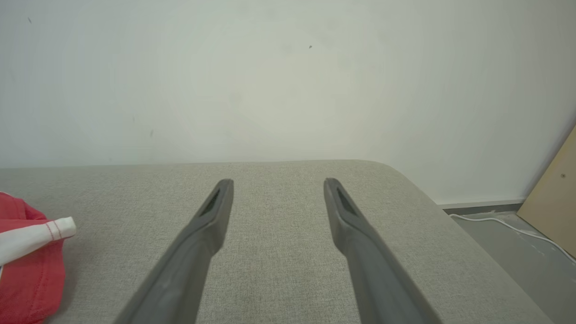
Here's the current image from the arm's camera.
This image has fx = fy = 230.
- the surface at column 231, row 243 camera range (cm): 25.0
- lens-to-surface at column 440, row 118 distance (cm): 61.9
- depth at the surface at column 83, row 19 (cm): 41.0
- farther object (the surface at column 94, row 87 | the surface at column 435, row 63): surface at column 435, row 63
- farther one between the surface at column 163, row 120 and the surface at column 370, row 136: surface at column 370, row 136
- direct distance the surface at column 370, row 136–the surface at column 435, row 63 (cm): 22.8
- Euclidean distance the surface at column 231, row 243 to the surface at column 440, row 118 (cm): 64.1
